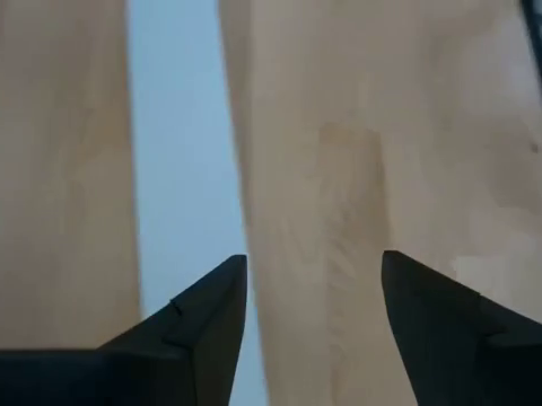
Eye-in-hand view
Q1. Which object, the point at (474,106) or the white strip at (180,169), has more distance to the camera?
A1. The point at (474,106).

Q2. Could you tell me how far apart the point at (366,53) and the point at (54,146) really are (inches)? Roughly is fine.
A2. Approximately 8 in.

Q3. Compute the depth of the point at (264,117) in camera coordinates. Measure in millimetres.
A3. Approximately 213 mm.

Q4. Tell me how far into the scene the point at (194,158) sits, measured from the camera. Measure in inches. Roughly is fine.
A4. Approximately 8 in.

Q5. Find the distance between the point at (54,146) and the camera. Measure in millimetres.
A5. Approximately 175 mm.

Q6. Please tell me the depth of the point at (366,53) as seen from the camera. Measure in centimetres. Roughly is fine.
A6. Approximately 25 cm.

